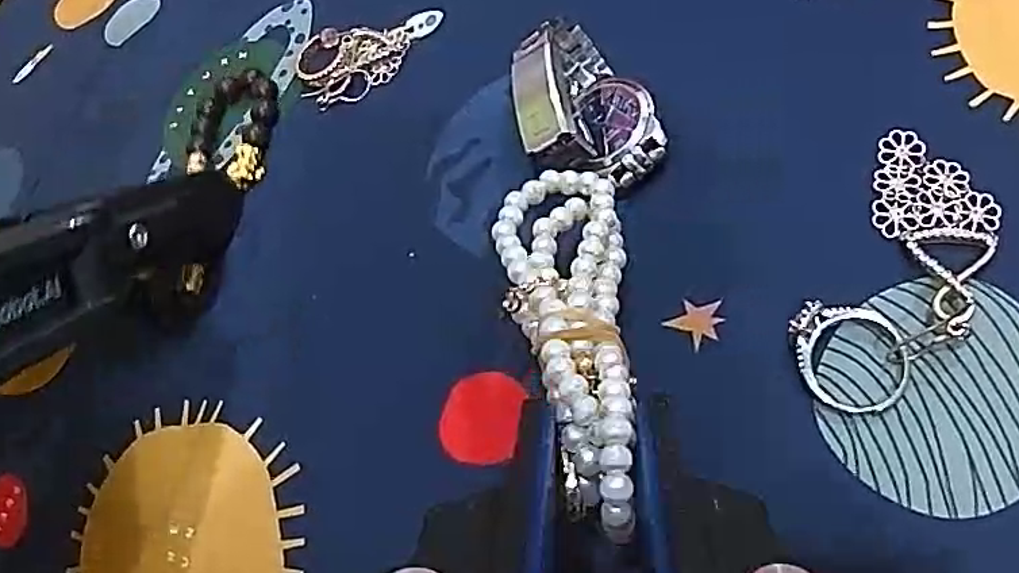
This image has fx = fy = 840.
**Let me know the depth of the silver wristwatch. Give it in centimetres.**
Maybe 17.3 cm.

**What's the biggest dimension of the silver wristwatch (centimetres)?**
Around 4.0 cm long.

